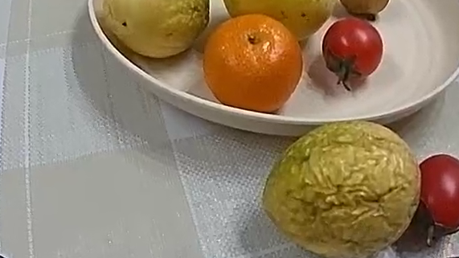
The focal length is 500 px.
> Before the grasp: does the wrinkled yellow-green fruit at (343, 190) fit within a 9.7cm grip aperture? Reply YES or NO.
YES.
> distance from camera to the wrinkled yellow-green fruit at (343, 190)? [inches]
6.5
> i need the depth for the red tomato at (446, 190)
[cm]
18.8
